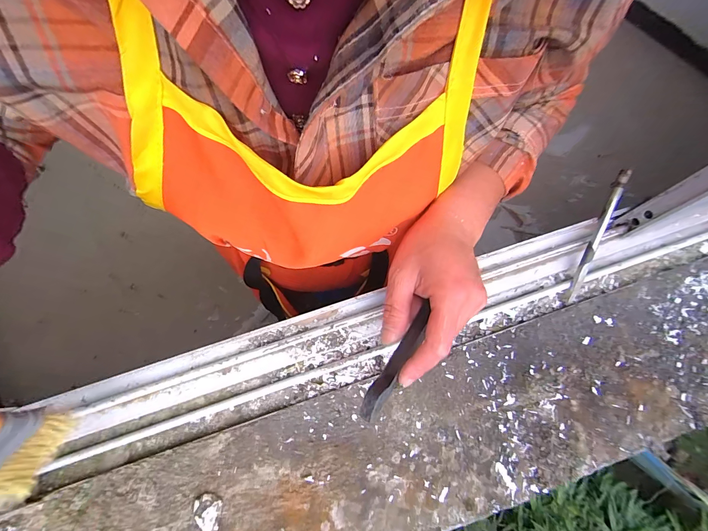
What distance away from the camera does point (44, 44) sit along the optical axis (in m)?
0.150

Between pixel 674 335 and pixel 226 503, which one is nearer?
pixel 226 503

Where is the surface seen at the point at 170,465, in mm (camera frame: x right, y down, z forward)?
(-152, 166, 265)

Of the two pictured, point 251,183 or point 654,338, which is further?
point 654,338

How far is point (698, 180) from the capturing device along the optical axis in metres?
0.246

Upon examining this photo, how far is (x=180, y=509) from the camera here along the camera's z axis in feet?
0.828

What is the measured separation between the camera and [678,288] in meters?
0.309

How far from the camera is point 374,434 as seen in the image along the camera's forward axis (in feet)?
0.887

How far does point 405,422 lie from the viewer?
273 mm

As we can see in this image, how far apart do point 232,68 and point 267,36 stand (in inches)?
0.96

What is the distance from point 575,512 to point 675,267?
6.457ft

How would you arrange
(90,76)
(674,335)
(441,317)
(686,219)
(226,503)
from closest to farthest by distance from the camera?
(90,76) < (441,317) < (226,503) < (674,335) < (686,219)

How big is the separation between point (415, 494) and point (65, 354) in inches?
55.54

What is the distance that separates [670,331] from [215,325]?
1263mm

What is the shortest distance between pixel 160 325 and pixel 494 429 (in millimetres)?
1273

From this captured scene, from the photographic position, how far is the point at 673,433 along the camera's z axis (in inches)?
10.49

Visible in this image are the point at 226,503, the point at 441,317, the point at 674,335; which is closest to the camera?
the point at 441,317

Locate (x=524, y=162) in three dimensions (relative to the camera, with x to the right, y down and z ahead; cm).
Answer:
(15.9, -9.6, 29.9)

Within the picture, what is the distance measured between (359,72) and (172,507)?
13.06 inches

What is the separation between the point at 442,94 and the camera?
7.60 inches

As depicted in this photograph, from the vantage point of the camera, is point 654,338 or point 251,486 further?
point 654,338

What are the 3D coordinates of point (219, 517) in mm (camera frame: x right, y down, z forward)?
(-105, 197, 250)

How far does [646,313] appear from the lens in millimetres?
299
